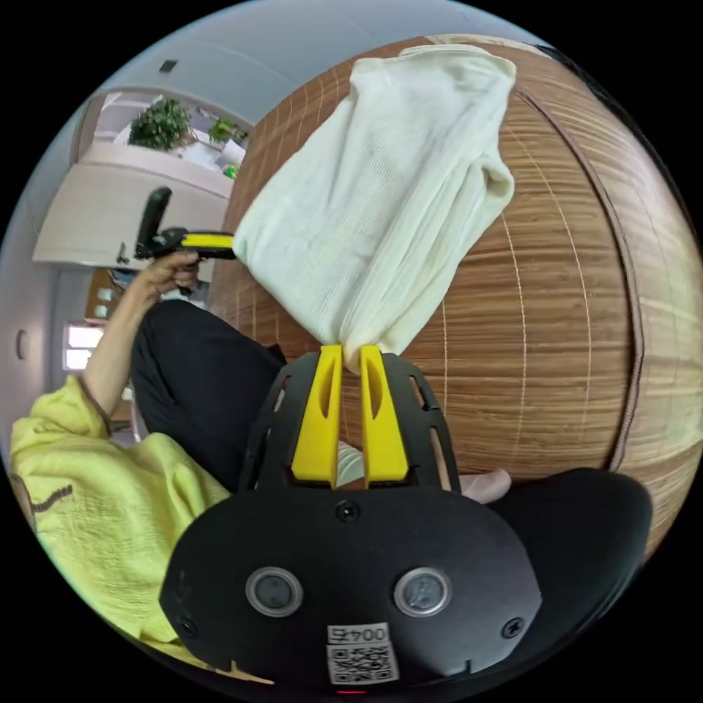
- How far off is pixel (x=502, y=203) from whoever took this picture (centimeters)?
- Around 12 cm
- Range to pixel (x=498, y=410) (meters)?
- Around 0.15 m
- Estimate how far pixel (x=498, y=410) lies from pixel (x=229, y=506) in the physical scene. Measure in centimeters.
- Around 19 cm
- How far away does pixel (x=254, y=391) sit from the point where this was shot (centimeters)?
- Around 28 cm
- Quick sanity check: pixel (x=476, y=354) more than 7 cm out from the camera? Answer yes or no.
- Yes
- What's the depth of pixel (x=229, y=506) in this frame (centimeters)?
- Around 4 cm
